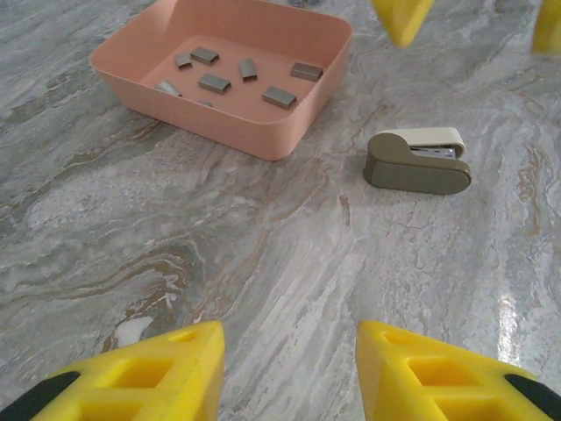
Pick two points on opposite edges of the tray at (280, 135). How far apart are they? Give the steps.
Physical size ≈ 18.3 cm
Opposite edges: (127, 23), (328, 99)
Size in the image = √((328 − 127)² + (99 − 23)²) = 215 px
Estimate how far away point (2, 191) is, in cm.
25.7
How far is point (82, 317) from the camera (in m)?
0.200
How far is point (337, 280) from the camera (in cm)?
20.2
